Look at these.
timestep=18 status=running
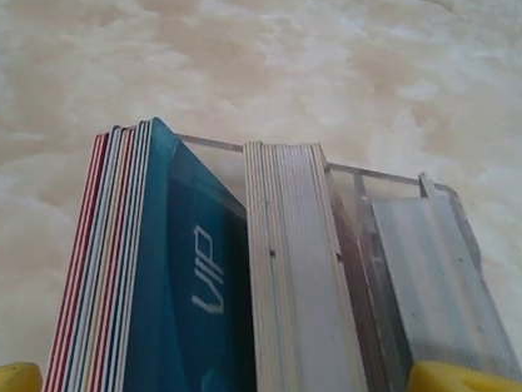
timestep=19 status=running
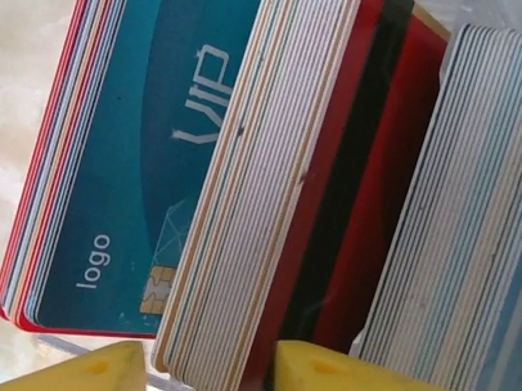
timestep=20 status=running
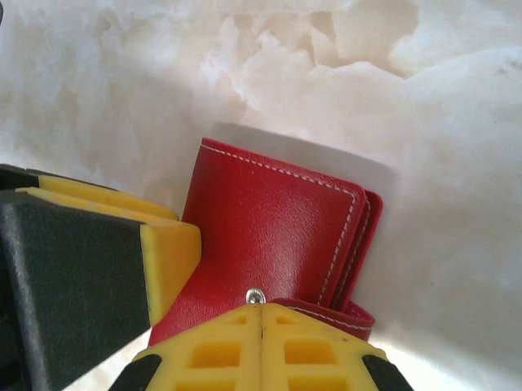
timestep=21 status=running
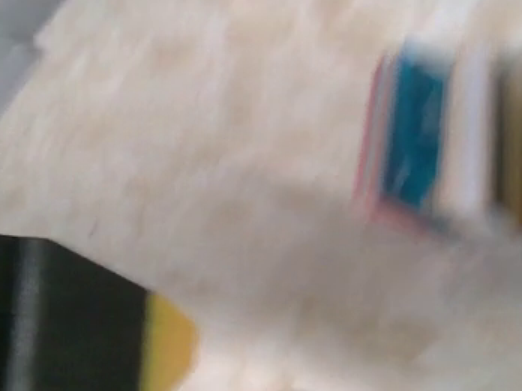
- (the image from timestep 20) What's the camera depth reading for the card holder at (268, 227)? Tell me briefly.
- 0.118 m from the camera.
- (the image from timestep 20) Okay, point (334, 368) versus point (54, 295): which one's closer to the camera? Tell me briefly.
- Looks like point (334, 368).
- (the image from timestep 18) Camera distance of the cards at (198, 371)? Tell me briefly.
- 0.094 m from the camera.
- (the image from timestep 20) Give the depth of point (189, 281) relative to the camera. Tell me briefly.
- Somewhere near 0.136 m.
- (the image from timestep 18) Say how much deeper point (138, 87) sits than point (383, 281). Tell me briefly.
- 0.119 m farther.
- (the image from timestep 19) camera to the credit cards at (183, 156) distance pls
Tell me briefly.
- It's roughly 0.106 m from the lens.
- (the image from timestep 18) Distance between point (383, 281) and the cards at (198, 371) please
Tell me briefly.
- Close to 0.050 m.
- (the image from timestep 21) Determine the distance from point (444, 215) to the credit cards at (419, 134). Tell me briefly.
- Looks like 0.039 m.
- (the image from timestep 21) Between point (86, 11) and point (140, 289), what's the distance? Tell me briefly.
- About 0.535 m.
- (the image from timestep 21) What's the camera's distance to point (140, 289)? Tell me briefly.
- About 0.166 m from the camera.
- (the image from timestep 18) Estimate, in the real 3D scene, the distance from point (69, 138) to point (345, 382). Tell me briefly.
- My estimate is 0.166 m.
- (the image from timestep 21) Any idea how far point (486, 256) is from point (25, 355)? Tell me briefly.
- My estimate is 0.215 m.
